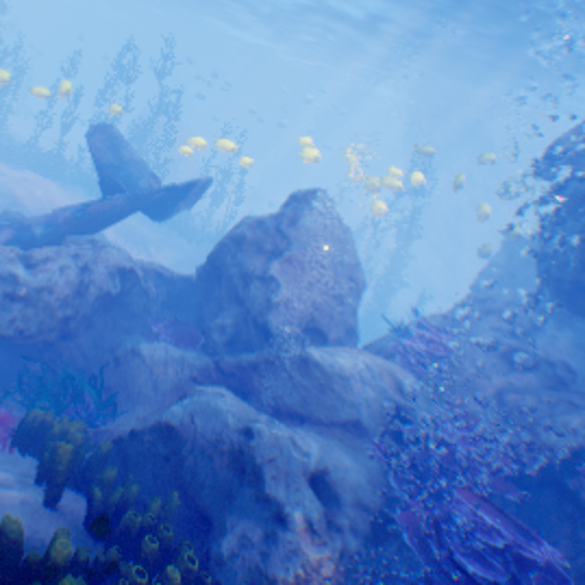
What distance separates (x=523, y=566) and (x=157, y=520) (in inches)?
128

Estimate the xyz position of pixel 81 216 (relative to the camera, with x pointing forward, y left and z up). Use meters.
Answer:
(14.36, 4.51, 1.61)

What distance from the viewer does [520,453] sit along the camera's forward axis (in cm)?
1008

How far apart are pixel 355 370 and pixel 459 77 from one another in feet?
114

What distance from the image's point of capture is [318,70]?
63.5 meters

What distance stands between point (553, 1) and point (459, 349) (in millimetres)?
14594

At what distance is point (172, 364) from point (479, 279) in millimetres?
10406

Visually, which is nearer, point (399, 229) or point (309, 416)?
point (309, 416)

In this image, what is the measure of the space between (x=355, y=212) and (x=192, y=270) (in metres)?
20.2

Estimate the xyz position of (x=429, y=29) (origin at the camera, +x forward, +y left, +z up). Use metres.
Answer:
(31.38, -6.14, 11.98)

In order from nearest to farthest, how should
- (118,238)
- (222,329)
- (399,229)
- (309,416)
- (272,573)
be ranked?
(272,573)
(309,416)
(222,329)
(118,238)
(399,229)

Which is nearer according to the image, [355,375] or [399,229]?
[355,375]

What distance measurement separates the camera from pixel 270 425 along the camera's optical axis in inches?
327

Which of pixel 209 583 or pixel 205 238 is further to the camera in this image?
pixel 205 238

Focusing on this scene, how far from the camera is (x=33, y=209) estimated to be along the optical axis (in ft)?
77.1

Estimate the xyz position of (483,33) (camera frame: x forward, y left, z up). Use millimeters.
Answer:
(28929, -7758, 10743)

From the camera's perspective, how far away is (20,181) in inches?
946

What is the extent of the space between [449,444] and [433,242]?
3475cm

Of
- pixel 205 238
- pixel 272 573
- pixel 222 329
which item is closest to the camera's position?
pixel 272 573

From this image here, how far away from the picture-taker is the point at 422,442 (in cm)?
1000

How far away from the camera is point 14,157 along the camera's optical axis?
31.2 meters

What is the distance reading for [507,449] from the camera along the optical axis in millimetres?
10120

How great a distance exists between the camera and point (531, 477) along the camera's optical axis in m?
9.94
